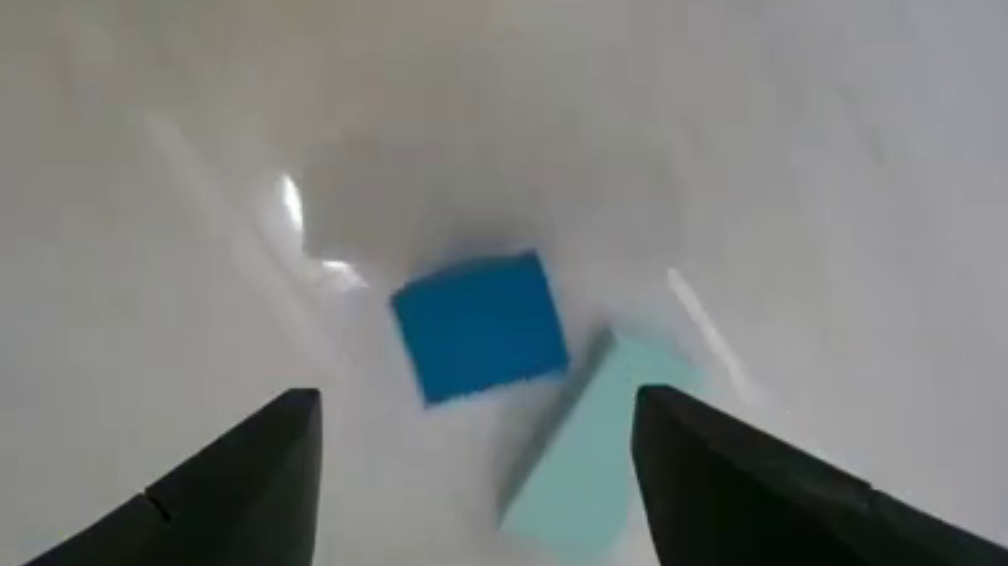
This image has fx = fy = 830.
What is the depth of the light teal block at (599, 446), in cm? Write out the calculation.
Actual span: about 6.6 cm
Edges: (544, 550), (656, 339)
Span in pixels = sqrt((656 - 544)^2 + (550 - 339)^2) = 239 px
Depth = focal length * actual span / span in pixels = 830 * 6.6 / 239 = 22.9 cm
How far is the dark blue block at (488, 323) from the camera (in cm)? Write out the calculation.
Actual span: about 3.9 cm
Edges: (404, 344), (554, 307)
Span in pixels = sqrt((554 - 404)^2 + (344 - 307)^2) = 154 px
Depth = focal length * actual span / span in pixels = 830 * 3.9 / 154 = 21.0 cm
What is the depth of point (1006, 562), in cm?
6.5
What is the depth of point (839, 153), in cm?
21.3
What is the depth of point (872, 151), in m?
0.213
